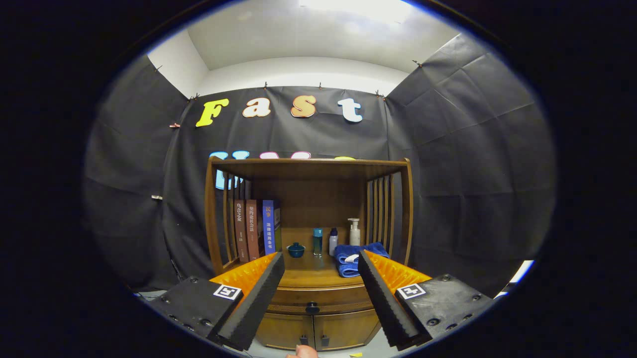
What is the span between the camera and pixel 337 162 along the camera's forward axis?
0.397 m

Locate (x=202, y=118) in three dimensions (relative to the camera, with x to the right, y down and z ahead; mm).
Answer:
(-1046, -678, 1015)

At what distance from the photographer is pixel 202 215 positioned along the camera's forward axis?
3.028 ft

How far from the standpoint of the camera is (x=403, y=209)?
16.48 inches

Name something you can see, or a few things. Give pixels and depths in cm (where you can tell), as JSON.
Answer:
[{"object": "countertop", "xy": [310, 273], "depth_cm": 44.0}, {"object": "drawer", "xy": [313, 297], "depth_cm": 33.1}, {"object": "cabinet", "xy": [310, 248]}]

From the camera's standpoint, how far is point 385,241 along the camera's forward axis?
50.6 centimetres

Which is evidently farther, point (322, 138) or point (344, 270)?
point (322, 138)

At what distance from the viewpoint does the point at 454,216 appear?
0.630 metres

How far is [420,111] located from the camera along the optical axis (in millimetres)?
883

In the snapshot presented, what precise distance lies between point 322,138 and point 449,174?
0.886m

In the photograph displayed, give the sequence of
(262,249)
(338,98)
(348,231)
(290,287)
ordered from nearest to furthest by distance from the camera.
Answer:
(290,287), (262,249), (348,231), (338,98)

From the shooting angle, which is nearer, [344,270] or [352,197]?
[344,270]

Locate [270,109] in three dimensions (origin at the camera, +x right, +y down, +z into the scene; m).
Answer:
(-0.412, -0.703, 1.126)

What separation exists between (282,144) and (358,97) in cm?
86.3

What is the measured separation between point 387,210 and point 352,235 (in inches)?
7.43

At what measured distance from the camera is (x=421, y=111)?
2.870 ft

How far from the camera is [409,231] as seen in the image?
382mm

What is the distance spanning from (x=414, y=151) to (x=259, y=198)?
1034 millimetres
